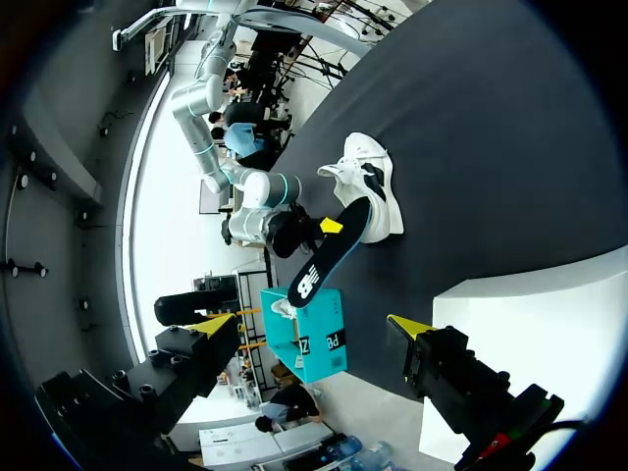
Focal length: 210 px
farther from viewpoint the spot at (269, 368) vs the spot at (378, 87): the spot at (269, 368)
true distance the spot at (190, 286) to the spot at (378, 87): 343 centimeters
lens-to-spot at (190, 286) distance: 287 centimeters
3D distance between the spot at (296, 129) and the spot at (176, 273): 288 centimeters
